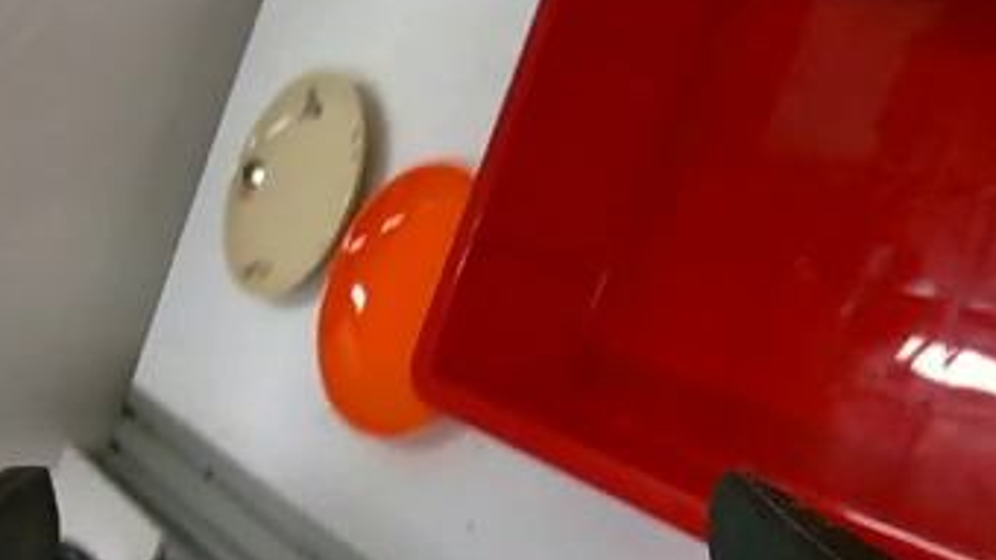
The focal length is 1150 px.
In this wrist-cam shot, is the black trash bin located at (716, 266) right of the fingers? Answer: I can't spot any black trash bin.
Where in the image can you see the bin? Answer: (833, 268)
